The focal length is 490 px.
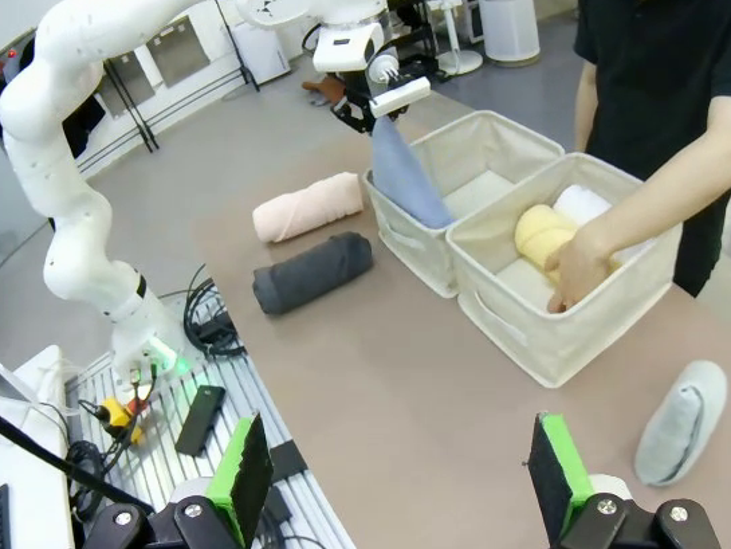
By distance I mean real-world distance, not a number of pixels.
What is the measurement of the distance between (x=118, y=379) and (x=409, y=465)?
747 millimetres

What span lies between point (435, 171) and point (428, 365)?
37.8 cm

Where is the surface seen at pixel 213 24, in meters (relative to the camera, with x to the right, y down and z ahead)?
(-1.335, -2.173, 3.735)

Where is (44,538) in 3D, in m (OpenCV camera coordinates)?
(-0.642, 0.508, 0.709)

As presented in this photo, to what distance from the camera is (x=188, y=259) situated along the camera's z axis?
2569 mm

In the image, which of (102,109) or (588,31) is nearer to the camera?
(588,31)

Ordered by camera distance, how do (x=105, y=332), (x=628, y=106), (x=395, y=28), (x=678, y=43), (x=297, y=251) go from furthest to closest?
(x=395, y=28)
(x=105, y=332)
(x=297, y=251)
(x=628, y=106)
(x=678, y=43)

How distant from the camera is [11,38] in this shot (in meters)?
2.868

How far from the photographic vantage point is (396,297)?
78.7 centimetres

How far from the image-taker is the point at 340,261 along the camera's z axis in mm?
797

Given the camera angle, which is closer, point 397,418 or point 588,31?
point 397,418

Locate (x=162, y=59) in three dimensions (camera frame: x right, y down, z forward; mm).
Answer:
(-1753, -1849, 3678)

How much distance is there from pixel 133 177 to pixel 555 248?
3659 millimetres

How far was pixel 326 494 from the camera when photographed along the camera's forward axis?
590 millimetres

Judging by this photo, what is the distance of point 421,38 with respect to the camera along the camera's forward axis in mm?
2888

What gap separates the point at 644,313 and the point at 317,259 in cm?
52.0

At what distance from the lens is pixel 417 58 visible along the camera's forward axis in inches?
122.45

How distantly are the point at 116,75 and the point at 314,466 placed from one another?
4.035m

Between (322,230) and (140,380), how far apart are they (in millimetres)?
501

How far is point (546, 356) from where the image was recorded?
1.851ft

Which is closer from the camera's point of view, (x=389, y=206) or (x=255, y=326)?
(x=389, y=206)

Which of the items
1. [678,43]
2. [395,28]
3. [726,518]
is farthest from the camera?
[395,28]

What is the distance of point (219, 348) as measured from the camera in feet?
3.281
